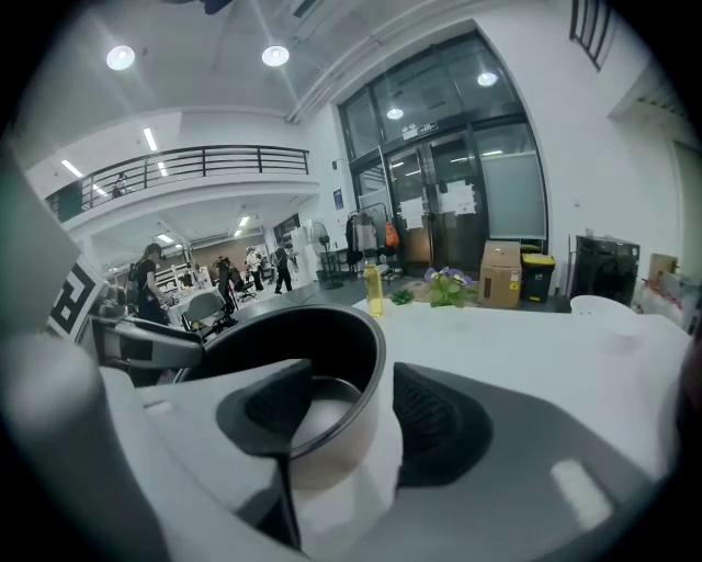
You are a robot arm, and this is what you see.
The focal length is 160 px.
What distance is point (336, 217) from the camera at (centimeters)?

I'd say 391.8 cm.

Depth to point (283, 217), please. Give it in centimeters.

531.3 cm from the camera.

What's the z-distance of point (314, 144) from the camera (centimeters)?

Around 357.2 cm.

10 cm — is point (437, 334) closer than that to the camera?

no

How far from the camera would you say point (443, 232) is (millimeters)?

The depth is 2604 mm.

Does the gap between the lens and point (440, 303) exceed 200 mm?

yes

